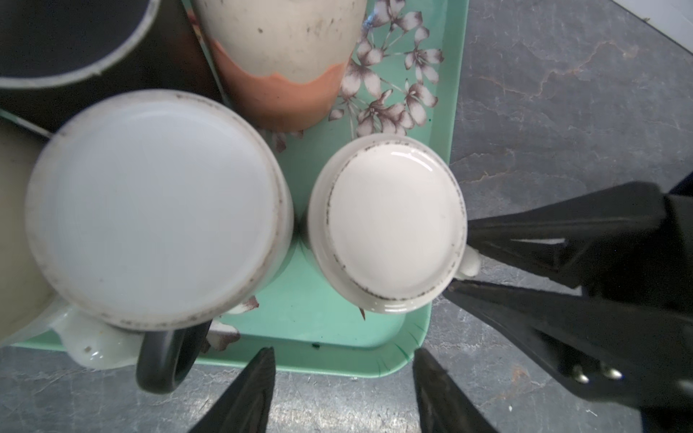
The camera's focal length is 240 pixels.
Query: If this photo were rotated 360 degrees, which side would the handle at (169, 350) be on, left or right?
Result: Left
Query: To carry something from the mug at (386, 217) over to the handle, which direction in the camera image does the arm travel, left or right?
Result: Left
